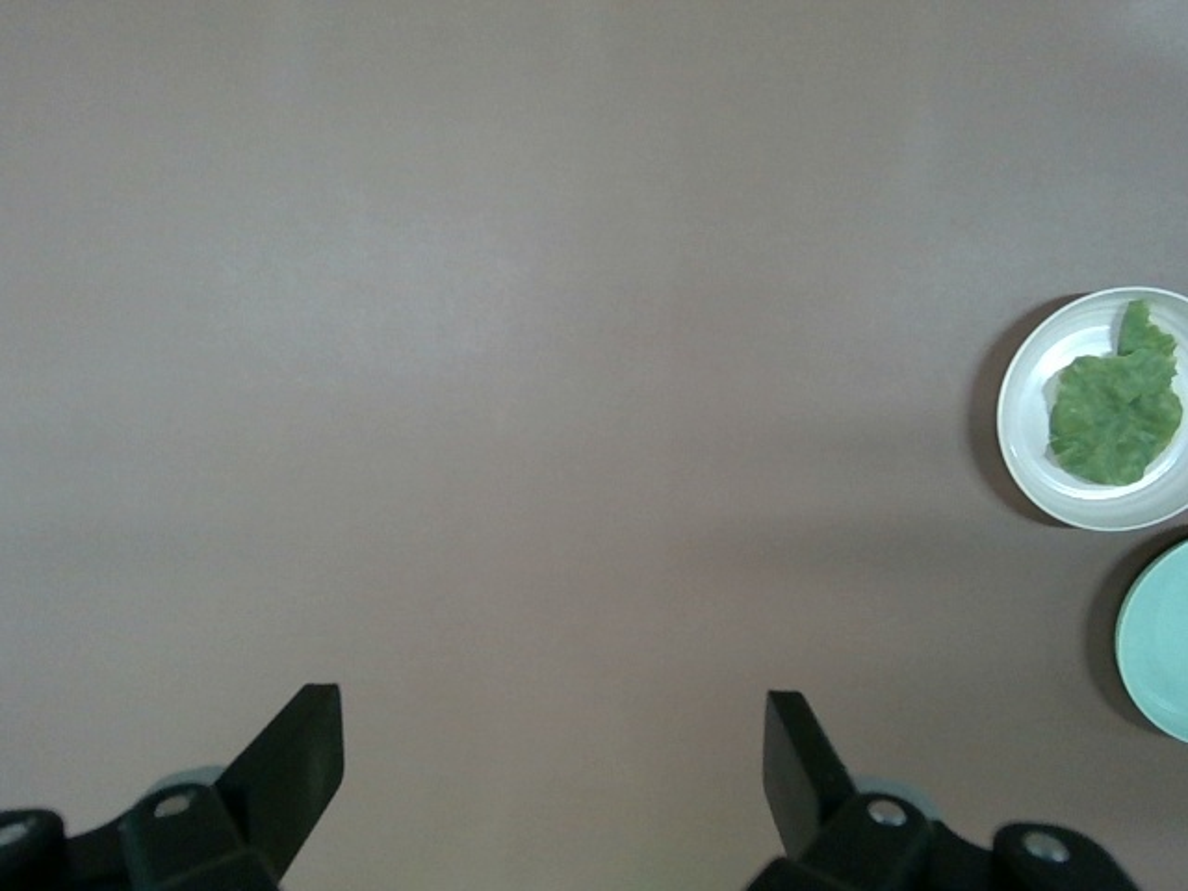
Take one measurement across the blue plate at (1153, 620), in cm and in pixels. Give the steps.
Real size ~ 14.1 cm
Edges: (1151, 563), (1151, 721)
Apparent size = 721 - 563 = 158 px
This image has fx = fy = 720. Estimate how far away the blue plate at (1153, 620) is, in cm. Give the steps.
Depth = focal length * real size / apparent size = 720 * 14.1 / 158 = 64.3 cm
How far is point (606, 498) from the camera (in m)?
0.63
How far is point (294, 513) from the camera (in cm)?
64.6
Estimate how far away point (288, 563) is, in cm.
65.3
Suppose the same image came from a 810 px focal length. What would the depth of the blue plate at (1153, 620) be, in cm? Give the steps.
Depth = focal length * real size / apparent size = 810 * 14.1 / 158 = 72.3 cm
